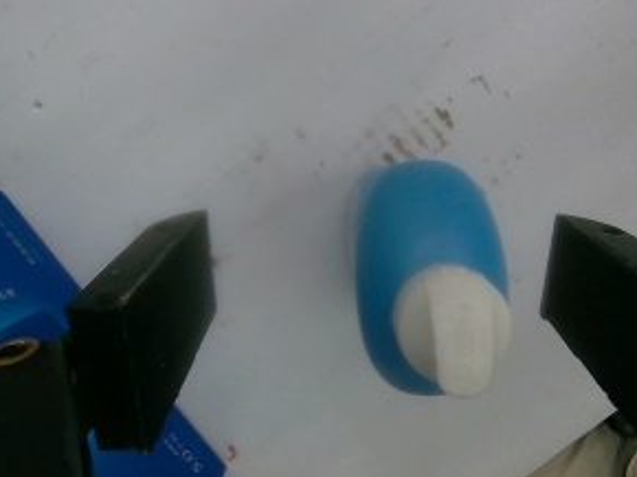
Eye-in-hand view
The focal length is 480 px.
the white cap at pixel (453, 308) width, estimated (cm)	3.3
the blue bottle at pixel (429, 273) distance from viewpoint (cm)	14.2
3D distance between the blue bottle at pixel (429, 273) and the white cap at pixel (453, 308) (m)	0.015
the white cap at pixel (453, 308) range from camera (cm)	13.0
